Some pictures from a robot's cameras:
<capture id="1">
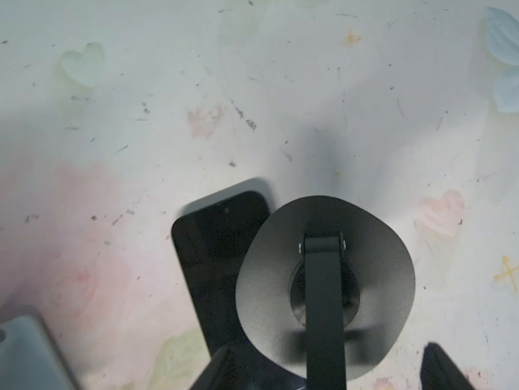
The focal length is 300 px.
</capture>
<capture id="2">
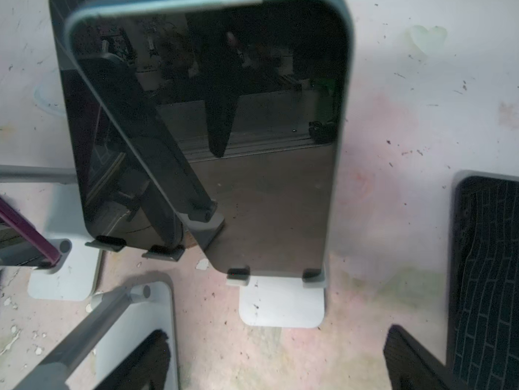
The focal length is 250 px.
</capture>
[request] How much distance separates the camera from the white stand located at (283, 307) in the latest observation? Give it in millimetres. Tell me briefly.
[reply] 194 millimetres, roughly.
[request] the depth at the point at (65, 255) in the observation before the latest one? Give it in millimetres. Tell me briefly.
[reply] Estimated at 260 millimetres.
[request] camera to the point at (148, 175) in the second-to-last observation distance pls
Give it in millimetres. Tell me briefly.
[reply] 254 millimetres.
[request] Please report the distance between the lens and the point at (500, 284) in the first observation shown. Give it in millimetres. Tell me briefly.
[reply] 200 millimetres or so.
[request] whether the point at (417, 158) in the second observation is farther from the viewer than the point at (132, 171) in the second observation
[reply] Yes.
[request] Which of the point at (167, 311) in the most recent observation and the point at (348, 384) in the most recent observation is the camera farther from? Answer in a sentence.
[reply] That's the point at (167, 311) in the most recent observation.
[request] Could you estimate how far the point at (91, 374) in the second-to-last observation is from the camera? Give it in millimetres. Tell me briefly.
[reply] Looks like 251 millimetres.
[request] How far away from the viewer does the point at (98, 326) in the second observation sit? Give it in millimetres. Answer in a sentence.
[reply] It's about 167 millimetres away.
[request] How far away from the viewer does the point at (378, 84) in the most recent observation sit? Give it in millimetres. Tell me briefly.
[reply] 232 millimetres.
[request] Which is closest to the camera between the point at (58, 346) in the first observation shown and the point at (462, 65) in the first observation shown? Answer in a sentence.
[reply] The point at (462, 65) in the first observation shown is nearer.
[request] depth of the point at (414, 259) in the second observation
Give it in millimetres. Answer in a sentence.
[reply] I'd say 187 millimetres.
